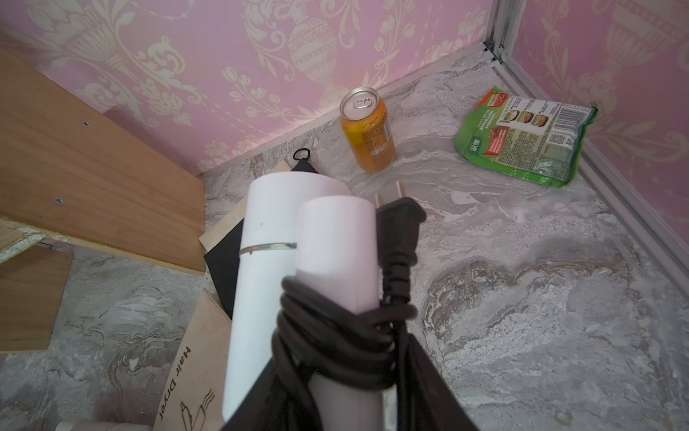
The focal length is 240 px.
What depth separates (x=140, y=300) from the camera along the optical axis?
18.16 inches

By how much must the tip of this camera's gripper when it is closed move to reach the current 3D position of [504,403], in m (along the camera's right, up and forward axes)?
(0.163, -0.133, 0.153)

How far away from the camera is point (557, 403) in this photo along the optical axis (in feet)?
0.774

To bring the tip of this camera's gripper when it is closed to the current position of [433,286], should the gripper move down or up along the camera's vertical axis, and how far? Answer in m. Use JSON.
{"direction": "down", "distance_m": 0.039}

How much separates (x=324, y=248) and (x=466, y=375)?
0.907ft

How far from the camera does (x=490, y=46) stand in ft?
1.515

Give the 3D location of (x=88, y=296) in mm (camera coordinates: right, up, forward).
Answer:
(-545, -169, 513)

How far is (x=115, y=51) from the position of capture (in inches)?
13.80

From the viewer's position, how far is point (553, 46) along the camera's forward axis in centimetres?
37.0

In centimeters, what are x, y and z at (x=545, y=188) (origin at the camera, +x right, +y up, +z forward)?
(26.1, 2.8, 31.4)

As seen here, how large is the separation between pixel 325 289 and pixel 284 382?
2.7 centimetres

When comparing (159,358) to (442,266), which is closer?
(442,266)

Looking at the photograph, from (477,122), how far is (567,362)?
296 millimetres

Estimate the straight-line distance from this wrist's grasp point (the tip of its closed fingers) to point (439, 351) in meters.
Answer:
0.240

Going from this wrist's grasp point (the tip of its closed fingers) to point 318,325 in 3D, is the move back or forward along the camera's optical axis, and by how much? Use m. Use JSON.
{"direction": "back", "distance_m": 0.021}

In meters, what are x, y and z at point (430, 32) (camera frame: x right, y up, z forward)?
(0.154, 0.300, 0.435)

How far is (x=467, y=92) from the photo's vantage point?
0.411 meters

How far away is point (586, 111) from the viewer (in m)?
0.307

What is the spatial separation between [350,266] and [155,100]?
50.8cm

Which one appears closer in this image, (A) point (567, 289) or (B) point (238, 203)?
(A) point (567, 289)

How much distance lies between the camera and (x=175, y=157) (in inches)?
20.62

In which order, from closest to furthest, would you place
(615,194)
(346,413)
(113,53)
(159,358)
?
(346,413)
(615,194)
(113,53)
(159,358)

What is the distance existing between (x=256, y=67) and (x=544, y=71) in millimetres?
484

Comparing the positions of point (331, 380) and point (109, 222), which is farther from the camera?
point (109, 222)

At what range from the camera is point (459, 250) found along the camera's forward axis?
0.318 metres

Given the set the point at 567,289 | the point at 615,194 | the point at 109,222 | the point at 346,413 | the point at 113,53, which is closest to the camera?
the point at 346,413

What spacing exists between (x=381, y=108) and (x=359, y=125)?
0.115 ft
